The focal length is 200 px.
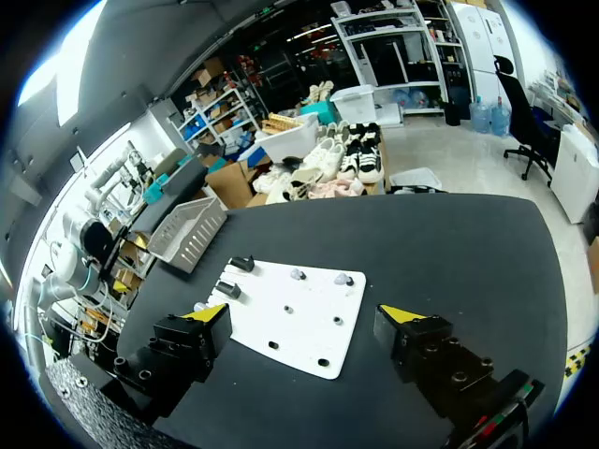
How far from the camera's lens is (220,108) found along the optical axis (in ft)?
9.57

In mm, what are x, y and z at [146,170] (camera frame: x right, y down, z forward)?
(-1233, -505, 1125)

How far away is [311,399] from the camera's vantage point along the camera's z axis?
0.618 feet

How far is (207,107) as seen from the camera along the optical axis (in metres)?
2.98

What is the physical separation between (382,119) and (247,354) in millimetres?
1471

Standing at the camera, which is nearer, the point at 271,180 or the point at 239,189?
the point at 271,180

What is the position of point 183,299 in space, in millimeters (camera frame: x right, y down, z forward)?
(-305, 166, 418)

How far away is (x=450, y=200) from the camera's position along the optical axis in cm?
29.3

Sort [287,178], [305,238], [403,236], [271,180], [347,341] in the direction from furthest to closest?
[271,180]
[287,178]
[305,238]
[403,236]
[347,341]

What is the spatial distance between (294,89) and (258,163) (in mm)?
2046

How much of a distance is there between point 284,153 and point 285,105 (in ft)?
9.18

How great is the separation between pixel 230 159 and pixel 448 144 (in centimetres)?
342.6

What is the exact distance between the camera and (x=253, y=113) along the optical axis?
2971mm

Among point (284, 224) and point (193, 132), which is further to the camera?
point (193, 132)

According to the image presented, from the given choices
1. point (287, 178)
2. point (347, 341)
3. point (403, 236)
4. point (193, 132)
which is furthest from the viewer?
point (193, 132)

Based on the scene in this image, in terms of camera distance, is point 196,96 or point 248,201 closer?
point 248,201

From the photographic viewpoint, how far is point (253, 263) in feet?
1.19

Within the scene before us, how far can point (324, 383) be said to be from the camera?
0.20m

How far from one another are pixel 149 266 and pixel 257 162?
233.7cm

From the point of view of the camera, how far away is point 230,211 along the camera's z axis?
60.6 cm

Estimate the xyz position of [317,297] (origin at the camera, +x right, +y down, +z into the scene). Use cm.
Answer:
(2.1, 9.3, 28.2)

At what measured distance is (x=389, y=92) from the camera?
2.12 meters

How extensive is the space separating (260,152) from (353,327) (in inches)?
89.89
